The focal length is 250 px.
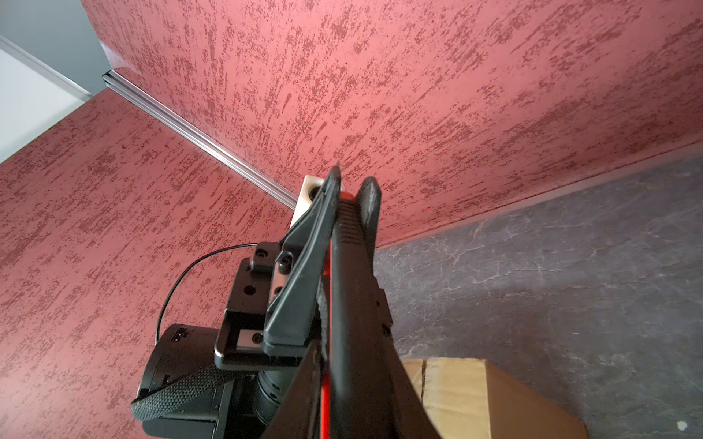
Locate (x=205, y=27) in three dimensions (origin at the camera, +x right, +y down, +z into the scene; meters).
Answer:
(-0.265, -0.324, 0.462)

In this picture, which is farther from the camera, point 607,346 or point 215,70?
point 215,70

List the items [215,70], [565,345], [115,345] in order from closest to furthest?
1. [565,345]
2. [215,70]
3. [115,345]

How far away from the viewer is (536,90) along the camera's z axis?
0.337 meters

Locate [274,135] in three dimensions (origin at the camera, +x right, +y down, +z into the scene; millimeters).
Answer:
(-185, -186, 637)

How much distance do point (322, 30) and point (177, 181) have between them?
0.606m

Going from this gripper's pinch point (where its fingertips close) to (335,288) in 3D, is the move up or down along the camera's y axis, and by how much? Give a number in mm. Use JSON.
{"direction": "up", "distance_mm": 27}

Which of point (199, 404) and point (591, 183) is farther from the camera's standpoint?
point (591, 183)

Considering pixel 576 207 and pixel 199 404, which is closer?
pixel 199 404

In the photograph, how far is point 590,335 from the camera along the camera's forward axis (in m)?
0.293

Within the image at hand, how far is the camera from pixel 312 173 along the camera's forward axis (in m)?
0.705

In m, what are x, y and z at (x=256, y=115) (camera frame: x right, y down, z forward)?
(-0.220, -0.222, 0.602)

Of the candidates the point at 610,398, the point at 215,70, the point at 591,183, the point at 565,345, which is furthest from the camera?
the point at 215,70

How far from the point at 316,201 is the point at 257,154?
67.9 centimetres

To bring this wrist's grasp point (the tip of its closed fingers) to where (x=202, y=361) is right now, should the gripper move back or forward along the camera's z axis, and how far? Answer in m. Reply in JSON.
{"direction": "forward", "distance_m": 0.079}

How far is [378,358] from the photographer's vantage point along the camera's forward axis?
6.7 centimetres

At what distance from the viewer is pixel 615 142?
0.352m

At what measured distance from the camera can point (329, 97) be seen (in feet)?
1.551

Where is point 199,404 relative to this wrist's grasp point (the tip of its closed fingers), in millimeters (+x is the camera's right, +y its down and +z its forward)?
(-100, 72, 74)

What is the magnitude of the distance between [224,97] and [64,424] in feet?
2.403

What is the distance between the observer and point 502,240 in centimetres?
46.5

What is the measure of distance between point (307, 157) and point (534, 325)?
55.8 cm

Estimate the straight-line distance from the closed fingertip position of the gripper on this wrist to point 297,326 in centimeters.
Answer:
3.4

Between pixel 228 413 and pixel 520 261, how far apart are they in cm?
44.7

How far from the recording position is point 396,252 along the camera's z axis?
0.761m

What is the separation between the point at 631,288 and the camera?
0.936 feet

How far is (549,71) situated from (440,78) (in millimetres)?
132
